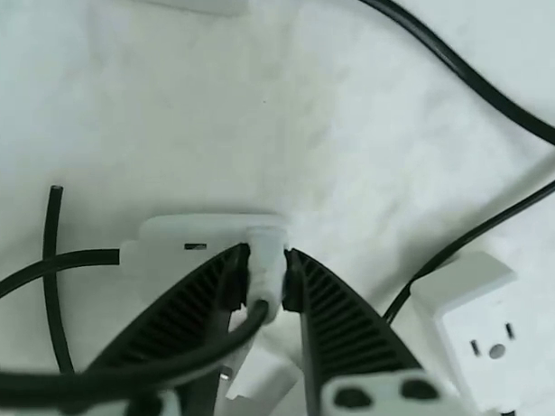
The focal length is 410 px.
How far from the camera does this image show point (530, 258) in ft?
0.449

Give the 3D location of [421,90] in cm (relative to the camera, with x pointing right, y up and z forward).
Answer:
(4.5, 3.7, 12.7)

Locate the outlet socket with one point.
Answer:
(189,245)

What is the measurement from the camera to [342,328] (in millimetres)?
97

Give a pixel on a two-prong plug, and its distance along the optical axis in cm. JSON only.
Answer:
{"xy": [265, 283], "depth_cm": 11.8}

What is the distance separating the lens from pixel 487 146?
13.1 cm

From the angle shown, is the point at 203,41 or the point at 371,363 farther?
the point at 203,41

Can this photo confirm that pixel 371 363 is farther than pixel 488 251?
No

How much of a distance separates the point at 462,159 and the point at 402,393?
0.277 feet

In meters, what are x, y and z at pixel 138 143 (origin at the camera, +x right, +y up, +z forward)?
(-0.044, 0.020, 0.129)

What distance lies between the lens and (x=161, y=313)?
100mm

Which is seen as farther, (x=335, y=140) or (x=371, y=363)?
(x=335, y=140)

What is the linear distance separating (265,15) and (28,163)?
8.6 centimetres

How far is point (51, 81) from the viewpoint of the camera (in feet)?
0.408

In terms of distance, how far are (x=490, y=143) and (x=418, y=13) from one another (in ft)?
0.153

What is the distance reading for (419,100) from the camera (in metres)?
0.128

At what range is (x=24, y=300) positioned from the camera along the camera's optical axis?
136 millimetres

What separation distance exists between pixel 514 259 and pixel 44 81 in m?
0.161

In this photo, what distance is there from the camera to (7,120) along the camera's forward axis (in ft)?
0.414
